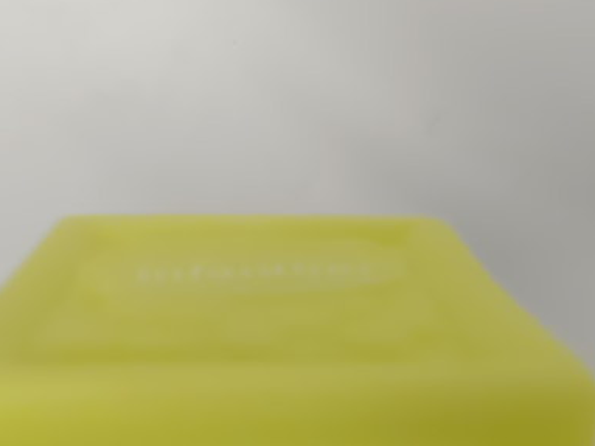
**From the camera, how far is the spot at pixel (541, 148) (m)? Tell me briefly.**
Around 0.283 m.

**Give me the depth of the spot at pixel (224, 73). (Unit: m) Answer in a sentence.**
The depth is 0.272 m.

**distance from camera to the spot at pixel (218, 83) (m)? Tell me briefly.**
0.273 m from the camera.

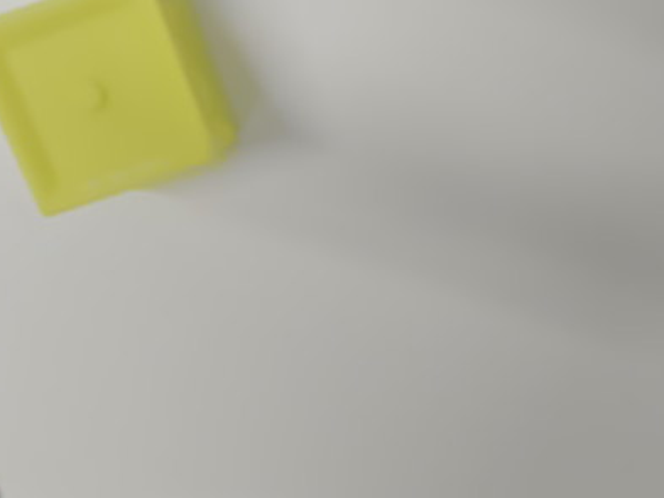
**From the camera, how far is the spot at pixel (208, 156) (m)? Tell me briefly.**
Around 0.246 m.

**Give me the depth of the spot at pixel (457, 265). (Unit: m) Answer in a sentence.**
The depth is 0.305 m.

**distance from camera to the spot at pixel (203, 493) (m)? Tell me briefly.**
0.327 m from the camera.

